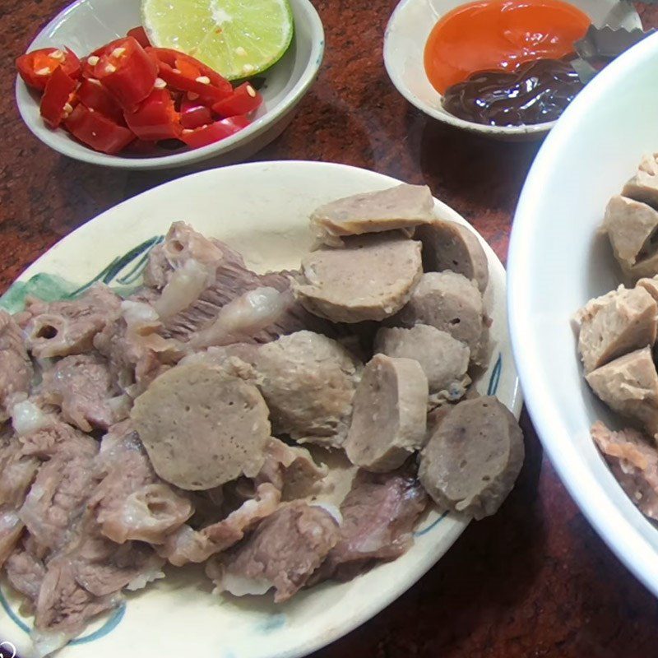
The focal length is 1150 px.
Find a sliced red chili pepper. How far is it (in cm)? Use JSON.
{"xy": [190, 75], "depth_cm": 40.6}
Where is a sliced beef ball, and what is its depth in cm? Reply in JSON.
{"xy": [201, 426], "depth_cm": 30.5}
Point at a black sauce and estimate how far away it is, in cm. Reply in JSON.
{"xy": [516, 94], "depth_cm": 38.2}
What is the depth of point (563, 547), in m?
0.31
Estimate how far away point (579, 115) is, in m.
0.27
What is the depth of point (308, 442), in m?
0.32
